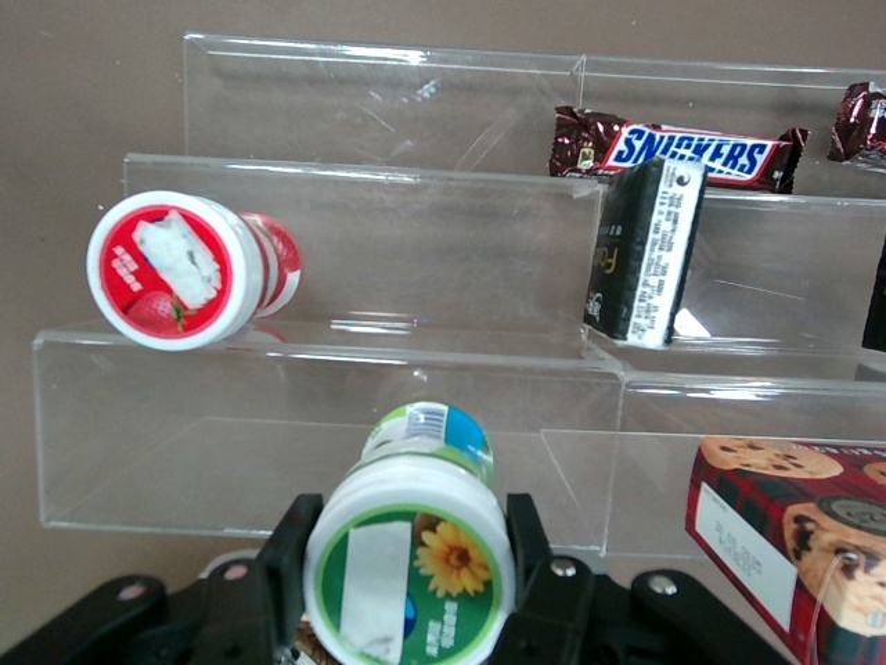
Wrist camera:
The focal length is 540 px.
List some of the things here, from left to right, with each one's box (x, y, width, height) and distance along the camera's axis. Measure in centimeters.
- clear acrylic display rack: [35, 35, 851, 525], 27.0 cm
- brown candy bar: [550, 107, 258, 87], 30.3 cm
- red plaid cookie box: [687, 436, 199, 229], 15.1 cm

